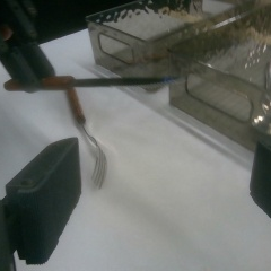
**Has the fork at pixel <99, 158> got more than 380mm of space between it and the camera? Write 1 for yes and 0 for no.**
0

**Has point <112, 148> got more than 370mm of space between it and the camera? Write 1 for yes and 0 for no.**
0

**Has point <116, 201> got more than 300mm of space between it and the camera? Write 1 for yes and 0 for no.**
0

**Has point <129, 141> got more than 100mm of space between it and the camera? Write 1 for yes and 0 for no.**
1

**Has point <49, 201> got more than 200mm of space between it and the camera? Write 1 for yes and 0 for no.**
0

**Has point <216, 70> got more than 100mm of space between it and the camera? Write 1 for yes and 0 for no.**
1

